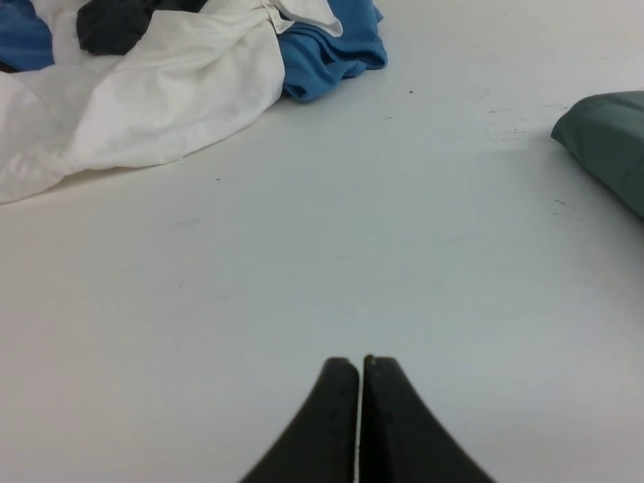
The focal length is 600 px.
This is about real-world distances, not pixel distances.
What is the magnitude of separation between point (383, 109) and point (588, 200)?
17.8cm

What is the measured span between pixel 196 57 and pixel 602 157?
29.1cm

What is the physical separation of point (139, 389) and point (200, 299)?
0.060m

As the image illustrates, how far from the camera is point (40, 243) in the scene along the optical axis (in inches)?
14.64

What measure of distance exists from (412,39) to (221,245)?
12.93 inches

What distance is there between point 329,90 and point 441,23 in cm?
17.7

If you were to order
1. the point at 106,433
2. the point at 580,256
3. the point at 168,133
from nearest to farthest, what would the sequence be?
the point at 106,433
the point at 580,256
the point at 168,133

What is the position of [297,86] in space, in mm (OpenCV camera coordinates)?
(-19, -123, 483)

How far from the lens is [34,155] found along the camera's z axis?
15.81 inches

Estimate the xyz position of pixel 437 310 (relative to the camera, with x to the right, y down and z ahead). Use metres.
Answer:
(0.058, 0.035, 0.304)

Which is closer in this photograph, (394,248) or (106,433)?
(106,433)

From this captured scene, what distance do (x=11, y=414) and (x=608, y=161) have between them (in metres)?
0.343

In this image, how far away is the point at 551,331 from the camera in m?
0.288

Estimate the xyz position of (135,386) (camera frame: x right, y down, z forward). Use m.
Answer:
(-0.085, 0.067, 0.283)

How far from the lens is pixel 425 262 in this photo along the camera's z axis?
0.334m

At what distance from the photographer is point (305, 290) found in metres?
0.324

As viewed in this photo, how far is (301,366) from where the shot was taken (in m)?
0.284

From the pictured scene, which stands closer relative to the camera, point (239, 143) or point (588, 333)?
point (588, 333)

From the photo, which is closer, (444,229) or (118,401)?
(118,401)

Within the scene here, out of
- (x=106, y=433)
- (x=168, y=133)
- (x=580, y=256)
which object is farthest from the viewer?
(x=168, y=133)

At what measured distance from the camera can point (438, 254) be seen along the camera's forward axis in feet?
1.108

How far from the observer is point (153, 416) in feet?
0.883

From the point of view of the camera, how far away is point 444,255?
0.336 m
